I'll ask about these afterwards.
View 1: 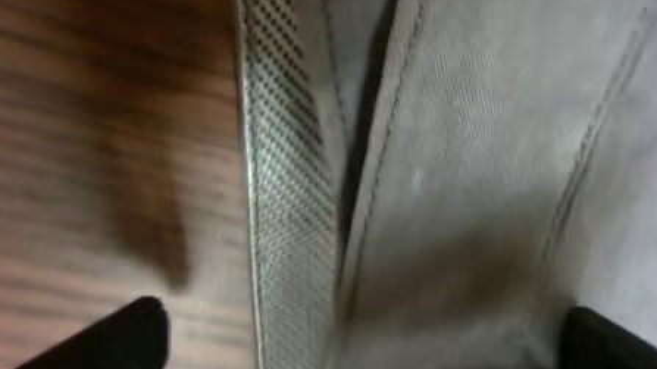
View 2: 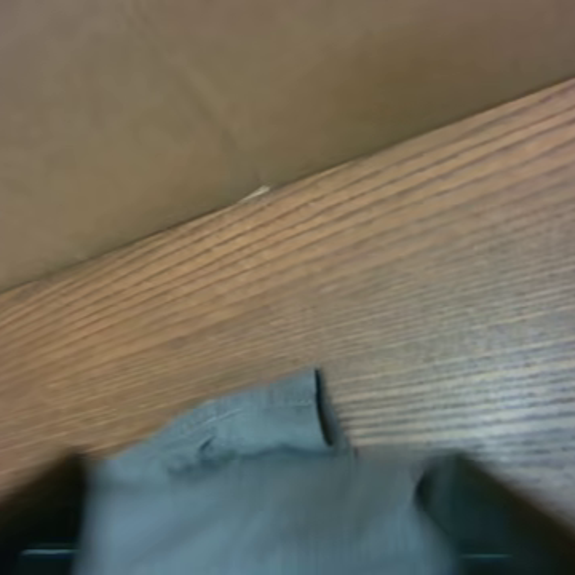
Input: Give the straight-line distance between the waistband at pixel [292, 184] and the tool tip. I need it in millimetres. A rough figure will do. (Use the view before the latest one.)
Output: From the fingertips, the distance to the waistband at pixel [292, 184] comes to 31 mm.
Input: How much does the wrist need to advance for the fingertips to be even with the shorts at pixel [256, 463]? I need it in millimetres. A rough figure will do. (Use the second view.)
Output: For the fingertips to be even with the shorts at pixel [256, 463], the arm must advance 118 mm.
